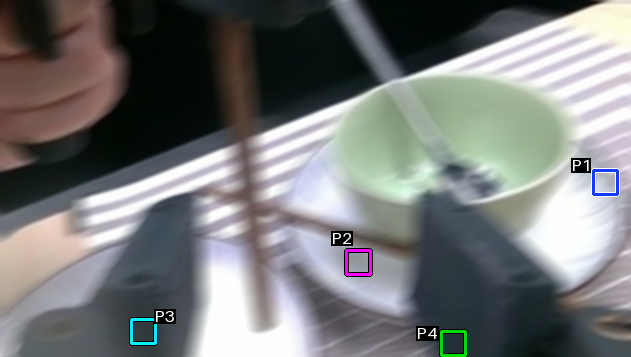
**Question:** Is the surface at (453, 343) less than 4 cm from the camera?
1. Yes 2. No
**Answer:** 2

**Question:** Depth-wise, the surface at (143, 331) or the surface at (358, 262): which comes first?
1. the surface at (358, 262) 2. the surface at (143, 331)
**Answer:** 2

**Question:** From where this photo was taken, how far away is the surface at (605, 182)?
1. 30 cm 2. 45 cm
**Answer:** 1

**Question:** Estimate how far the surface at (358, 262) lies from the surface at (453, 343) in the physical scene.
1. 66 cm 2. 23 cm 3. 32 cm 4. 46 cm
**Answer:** 2

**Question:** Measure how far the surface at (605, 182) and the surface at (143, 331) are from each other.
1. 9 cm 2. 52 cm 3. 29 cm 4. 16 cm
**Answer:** 3

